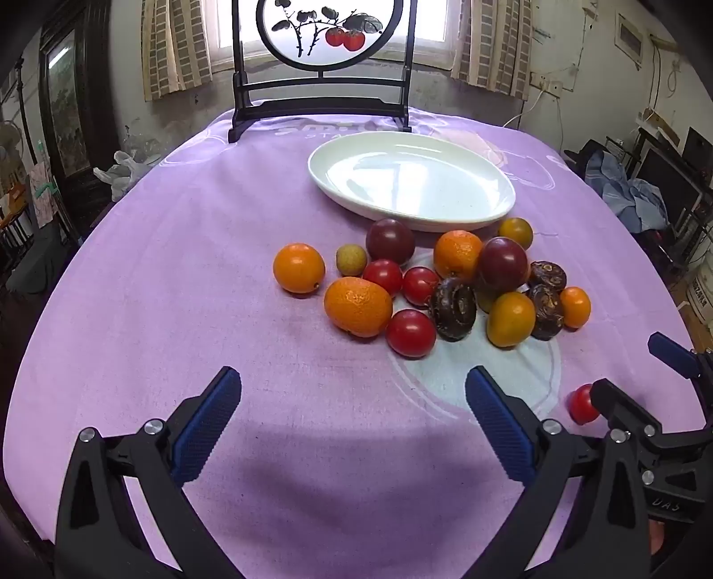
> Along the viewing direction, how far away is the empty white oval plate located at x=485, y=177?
324 mm
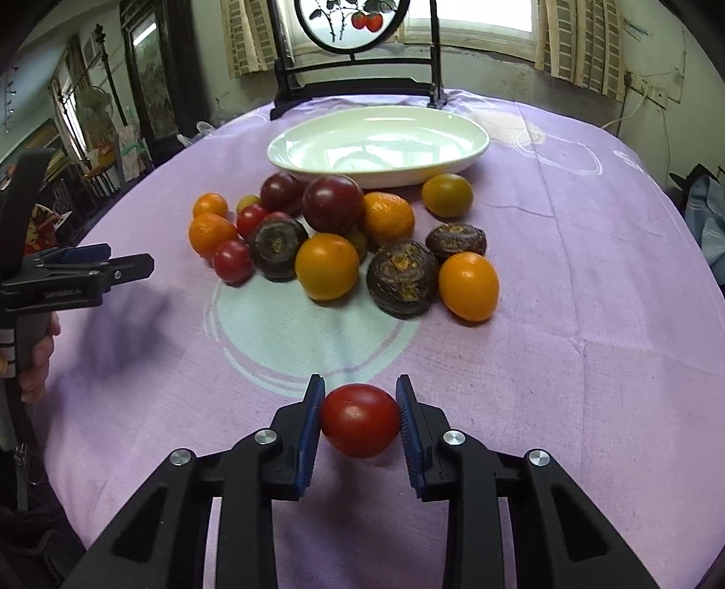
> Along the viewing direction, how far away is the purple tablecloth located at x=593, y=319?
146 mm
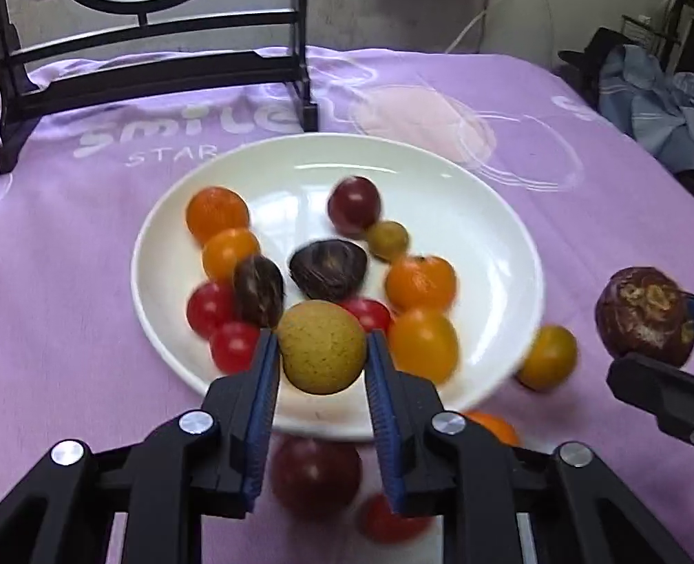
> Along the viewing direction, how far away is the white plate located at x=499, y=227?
287 mm
